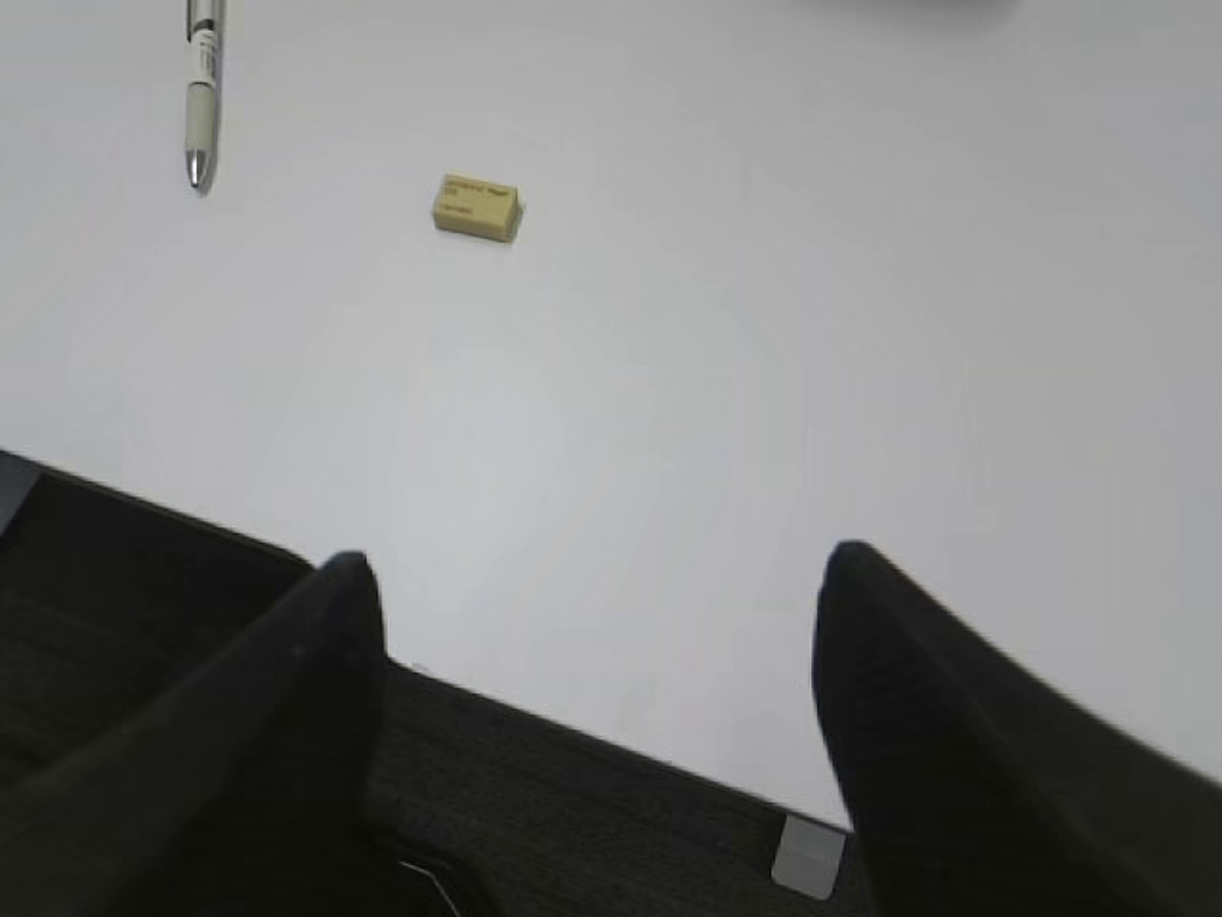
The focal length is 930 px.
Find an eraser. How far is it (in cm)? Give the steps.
Position in the image: (472, 209)
Endpoints: (435, 199), (519, 216)
Size in pixels = sqrt((519 - 435)**2 + (216 - 199)**2) = 86 px
True size ~ 3.5 cm
Depth = focal length * true size / size in pixels = 930 * 3.5 / 86 = 37.8 cm
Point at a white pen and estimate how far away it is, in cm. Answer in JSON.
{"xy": [197, 161], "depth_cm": 40.0}
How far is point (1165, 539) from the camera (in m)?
0.33
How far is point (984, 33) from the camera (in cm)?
43.8
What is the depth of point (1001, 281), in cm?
37.8
